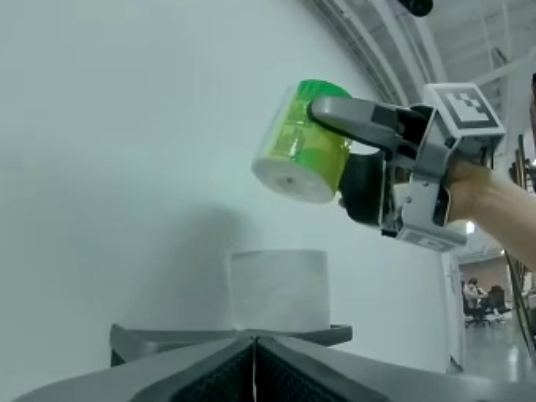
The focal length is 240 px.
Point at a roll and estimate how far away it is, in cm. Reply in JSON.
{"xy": [302, 159], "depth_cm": 19.8}
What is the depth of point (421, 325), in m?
1.023
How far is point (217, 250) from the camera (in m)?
0.284
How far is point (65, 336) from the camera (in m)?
0.153
